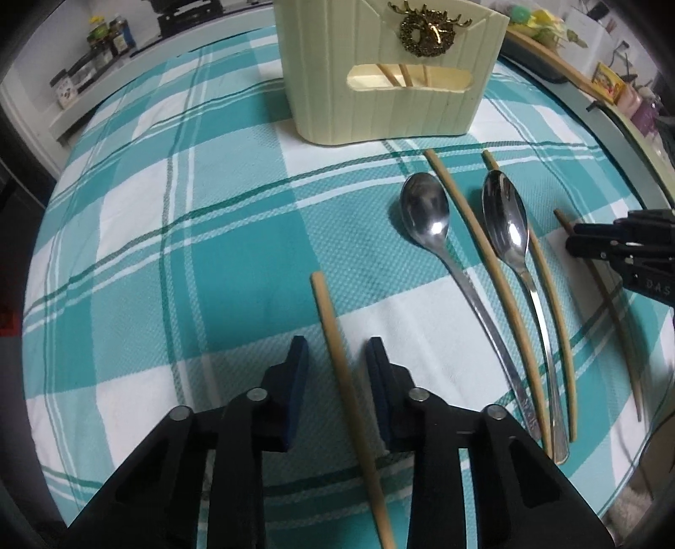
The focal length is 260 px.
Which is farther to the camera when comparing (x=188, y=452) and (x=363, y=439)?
(x=363, y=439)

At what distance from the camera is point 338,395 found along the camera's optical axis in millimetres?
114

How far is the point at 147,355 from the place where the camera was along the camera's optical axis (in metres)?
0.119

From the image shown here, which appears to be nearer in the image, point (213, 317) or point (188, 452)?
point (188, 452)

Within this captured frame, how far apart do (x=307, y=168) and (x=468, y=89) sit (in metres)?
0.139

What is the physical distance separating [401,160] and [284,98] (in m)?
0.136

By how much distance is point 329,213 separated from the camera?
5.95 inches

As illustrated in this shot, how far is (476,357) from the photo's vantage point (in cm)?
11.8

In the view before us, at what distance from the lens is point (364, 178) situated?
16.1 centimetres

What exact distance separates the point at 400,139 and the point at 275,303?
153 mm

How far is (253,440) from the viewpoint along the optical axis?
0.059 meters

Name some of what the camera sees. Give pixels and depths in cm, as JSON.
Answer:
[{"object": "checked cloth", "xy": [211, 254], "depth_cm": 14.2}, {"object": "cream holder", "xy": [380, 106], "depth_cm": 14.6}, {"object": "spoons", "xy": [426, 216], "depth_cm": 13.0}]

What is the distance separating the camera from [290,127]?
0.184 meters

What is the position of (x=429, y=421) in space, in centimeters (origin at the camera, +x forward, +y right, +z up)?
(6.5, 2.7, -4.1)

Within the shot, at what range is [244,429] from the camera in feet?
0.202

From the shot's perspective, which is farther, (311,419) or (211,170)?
(211,170)

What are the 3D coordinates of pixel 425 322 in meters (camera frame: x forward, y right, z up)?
(0.126, 0.046, -0.022)

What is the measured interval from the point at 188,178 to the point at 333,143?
0.374 feet
